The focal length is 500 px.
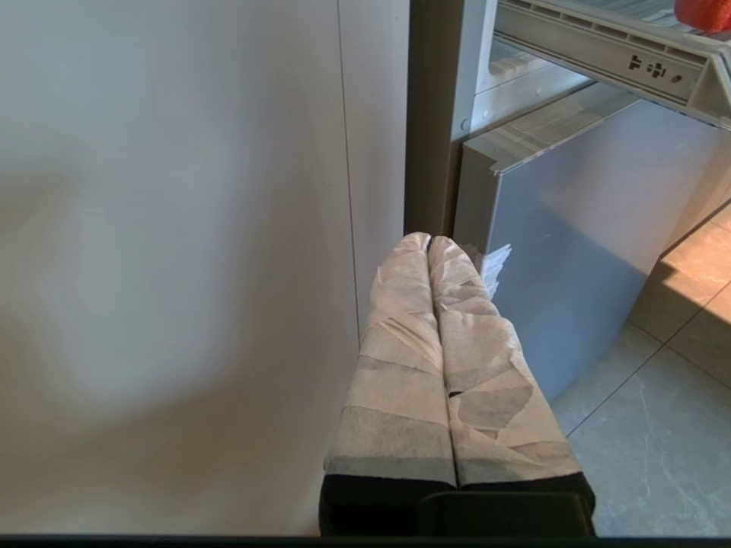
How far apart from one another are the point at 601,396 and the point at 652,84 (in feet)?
3.075

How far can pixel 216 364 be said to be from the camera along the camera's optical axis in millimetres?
424

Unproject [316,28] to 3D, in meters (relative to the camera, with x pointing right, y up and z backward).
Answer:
(-0.031, 0.157, -0.318)

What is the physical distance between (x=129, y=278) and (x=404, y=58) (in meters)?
0.257

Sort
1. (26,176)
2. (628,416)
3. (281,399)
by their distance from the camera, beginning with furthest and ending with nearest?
(628,416) → (281,399) → (26,176)

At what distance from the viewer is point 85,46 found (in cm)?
24.2

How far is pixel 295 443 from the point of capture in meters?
0.593

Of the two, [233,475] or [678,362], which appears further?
[678,362]

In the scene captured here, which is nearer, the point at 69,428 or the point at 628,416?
the point at 69,428

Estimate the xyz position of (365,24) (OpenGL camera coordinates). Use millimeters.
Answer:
(1, 171, -341)

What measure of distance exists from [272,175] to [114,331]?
0.152m

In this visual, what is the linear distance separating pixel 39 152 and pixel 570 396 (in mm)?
1137

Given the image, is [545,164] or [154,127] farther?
[545,164]

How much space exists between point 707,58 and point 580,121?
149 mm

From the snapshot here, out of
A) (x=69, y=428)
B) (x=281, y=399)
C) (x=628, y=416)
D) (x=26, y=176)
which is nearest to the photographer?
(x=26, y=176)

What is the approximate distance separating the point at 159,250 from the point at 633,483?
1054 millimetres

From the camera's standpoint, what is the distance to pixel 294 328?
470 mm

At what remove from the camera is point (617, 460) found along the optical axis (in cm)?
102.1

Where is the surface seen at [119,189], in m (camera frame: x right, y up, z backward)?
(-0.142, 0.049, -0.289)

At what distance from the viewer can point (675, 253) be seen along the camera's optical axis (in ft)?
4.677

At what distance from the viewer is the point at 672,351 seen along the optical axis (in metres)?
1.199

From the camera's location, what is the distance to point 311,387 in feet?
1.803

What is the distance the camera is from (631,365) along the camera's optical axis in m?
1.176
